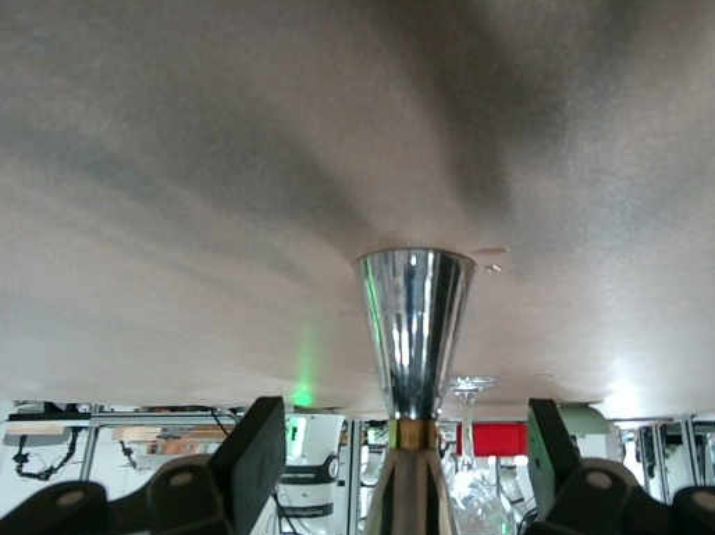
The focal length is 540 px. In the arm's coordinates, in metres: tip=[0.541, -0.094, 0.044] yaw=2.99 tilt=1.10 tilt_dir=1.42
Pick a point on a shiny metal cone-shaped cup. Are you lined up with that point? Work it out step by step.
Shiny metal cone-shaped cup: at (413, 286)
Spot straight below the gripper: (404, 440)
Error right in the picture ≈ 0.004 m
Error up in the picture ≈ 0.016 m
Picture right, in the arm's axes = (cos(yaw), sin(yaw)) = (cos(2.99), sin(2.99)) = (-0.989, 0.151)
Picture up, in the arm's axes = (-sin(yaw), cos(yaw)) = (-0.151, -0.989)
Move = error right × picture right + error up × picture up = 0.004 × (-0.989, 0.151) + 0.016 × (-0.151, -0.989) = (-0.006, -0.015) m
Goal = tip + move = (0.541, -0.094) + (-0.006, -0.015) = (0.535, -0.109) m
Distance to move = √((-0.006)² + (-0.015)²) = 0.016 m
Lined up (within 0.02 m)? 0.016 < 0.02, so yes
